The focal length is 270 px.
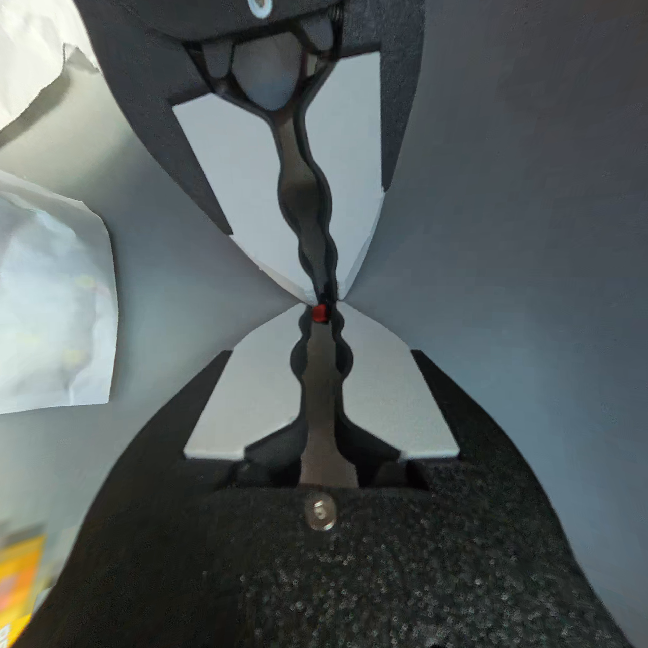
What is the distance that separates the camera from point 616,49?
5.78 inches

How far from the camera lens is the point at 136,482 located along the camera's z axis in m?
0.058

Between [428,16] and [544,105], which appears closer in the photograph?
[544,105]

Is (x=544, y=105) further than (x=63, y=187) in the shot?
No

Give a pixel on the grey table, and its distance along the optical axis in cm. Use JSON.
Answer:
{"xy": [525, 315], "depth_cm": 13.3}

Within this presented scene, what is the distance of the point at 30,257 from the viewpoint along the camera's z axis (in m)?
0.129

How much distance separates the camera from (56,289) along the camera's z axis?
135 millimetres

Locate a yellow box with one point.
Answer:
(17, 578)

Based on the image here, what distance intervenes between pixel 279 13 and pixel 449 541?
123mm

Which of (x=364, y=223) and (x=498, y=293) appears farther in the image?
(x=498, y=293)

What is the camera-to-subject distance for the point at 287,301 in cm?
15.4

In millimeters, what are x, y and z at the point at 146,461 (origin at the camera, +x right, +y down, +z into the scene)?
(-40, 31, 62)

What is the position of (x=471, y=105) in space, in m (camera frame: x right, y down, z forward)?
(0.084, -0.125, 0.155)

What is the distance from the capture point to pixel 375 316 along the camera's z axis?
145 millimetres

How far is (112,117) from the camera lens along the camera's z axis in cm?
19.6

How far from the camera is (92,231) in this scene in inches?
6.19

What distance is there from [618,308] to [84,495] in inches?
11.50

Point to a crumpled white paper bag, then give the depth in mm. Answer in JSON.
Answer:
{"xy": [52, 315], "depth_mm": 134}

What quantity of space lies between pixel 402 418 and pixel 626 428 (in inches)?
4.85

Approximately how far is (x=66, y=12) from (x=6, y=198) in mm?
195
